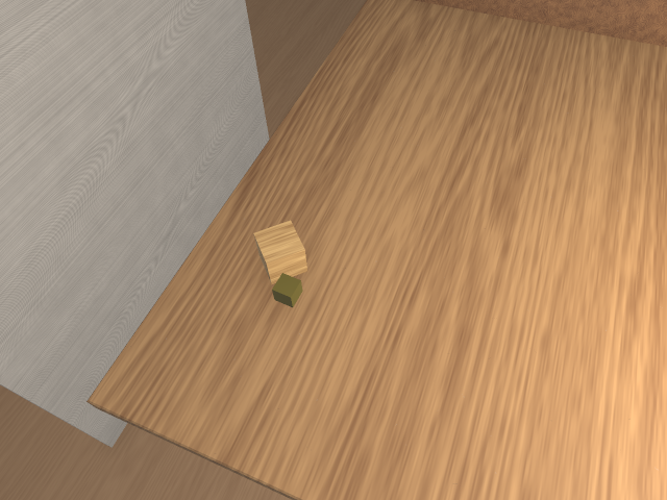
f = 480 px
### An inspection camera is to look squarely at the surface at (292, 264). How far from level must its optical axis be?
0°.

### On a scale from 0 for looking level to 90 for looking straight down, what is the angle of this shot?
55°.

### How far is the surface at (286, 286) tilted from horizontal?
0°.

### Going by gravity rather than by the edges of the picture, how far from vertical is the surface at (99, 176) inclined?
0°.

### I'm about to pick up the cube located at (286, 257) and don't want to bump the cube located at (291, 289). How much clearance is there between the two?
0.6 cm.

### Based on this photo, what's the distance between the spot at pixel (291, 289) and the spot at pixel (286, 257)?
4.0 cm.

